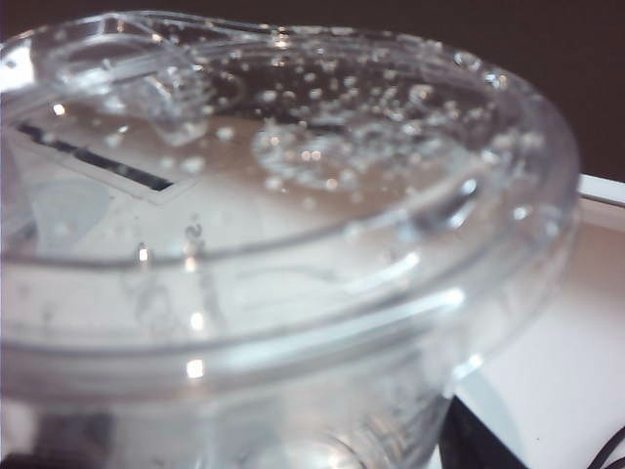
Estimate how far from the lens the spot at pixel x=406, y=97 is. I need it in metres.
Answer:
Around 0.381 metres.
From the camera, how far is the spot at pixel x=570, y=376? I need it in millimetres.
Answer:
Around 194 millimetres.
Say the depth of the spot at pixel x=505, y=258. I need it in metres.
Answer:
Around 0.273 metres.
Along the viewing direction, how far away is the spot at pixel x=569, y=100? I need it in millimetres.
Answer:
Around 278 millimetres.
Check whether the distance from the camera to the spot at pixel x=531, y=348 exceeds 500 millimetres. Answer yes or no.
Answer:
No.
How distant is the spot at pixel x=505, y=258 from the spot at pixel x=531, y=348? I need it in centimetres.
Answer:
Around 7.8 centimetres.
